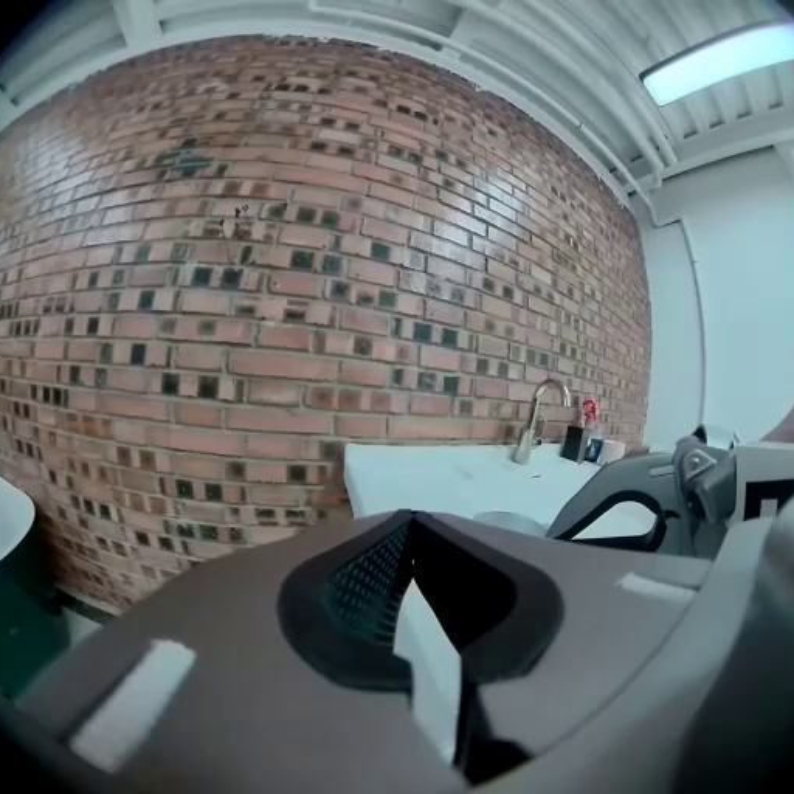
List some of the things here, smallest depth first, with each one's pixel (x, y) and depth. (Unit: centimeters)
1. silver faucet: [531, 436]; 63.2 cm
2. black container: [574, 447]; 70.8 cm

